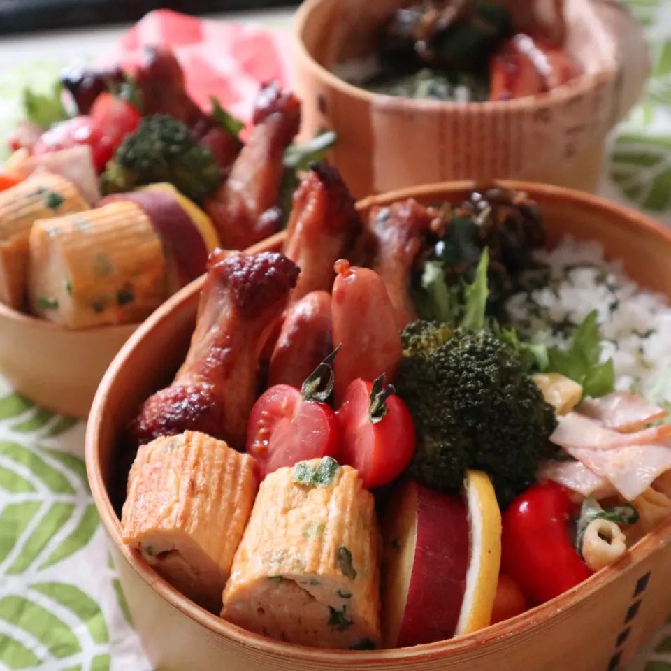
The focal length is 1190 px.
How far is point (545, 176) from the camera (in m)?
0.481
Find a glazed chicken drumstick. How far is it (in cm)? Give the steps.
Pixel: (222, 350)
Opposite edges: (180, 433), (270, 252)
Size in pixels = sqrt((270 - 180)^2 + (433 - 252)^2) = 202 px
Actual size ≈ 6.1 cm
Depth = focal length * actual size / size in pixels = 1190 * 6.1 / 202 = 35.9 cm
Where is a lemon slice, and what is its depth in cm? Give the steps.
Pixel: (481, 553)
Opposite edges: (477, 630), (484, 473)
Size in pixels = sqrt((484 - 477)^2 + (630 - 473)^2) = 157 px
Actual size ≈ 4.2 cm
Depth = focal length * actual size / size in pixels = 1190 * 4.2 / 157 = 31.8 cm
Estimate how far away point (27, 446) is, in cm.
42.5
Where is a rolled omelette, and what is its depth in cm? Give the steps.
Pixel: (309, 560)
Opposite edges: (302, 644), (316, 460)
Size in pixels = sqrt((316 - 302)^2 + (644 - 460)^2) = 185 px
Actual size ≈ 4.8 cm
Depth = focal length * actual size / size in pixels = 1190 * 4.8 / 185 = 30.9 cm
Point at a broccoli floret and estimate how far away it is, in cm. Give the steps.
Pixel: (472, 409)
Opposite edges: (414, 322), (523, 488)
Size in pixels = sqrt((523 - 414)^2 + (488 - 322)^2) = 199 px
Actual size ≈ 5.8 cm
Depth = focal length * actual size / size in pixels = 1190 * 5.8 / 199 = 34.7 cm
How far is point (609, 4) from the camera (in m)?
0.539
